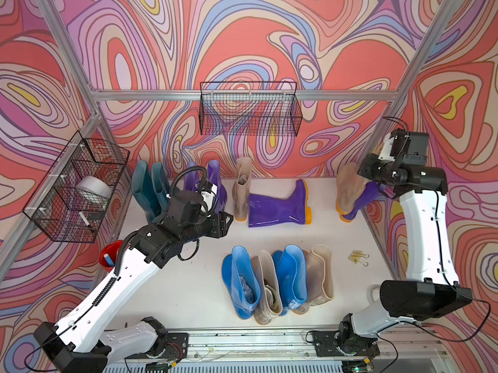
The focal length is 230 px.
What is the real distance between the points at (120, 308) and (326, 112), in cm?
101.6
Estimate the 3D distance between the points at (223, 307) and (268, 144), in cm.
74.3
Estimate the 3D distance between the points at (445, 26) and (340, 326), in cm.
98.2
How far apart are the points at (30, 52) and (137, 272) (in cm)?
70.6
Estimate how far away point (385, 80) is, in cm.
89.8
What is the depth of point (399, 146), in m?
0.540
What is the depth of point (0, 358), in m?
0.559
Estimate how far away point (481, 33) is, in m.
0.624
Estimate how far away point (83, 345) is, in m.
0.378
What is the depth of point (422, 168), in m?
0.478
